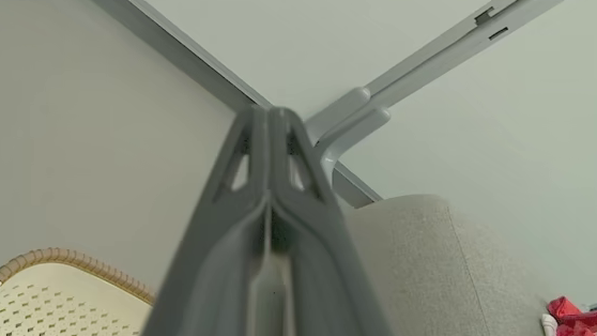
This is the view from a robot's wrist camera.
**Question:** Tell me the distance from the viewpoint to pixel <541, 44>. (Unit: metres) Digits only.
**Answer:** 0.924

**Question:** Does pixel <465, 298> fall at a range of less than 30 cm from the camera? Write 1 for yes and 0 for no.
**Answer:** 0

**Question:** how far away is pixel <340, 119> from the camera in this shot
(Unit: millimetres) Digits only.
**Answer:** 1015

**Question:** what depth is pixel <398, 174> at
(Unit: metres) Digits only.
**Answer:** 1.150

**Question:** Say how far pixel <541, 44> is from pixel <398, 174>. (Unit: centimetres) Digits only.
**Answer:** 38.2

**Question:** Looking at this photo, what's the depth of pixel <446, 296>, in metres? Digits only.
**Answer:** 0.629

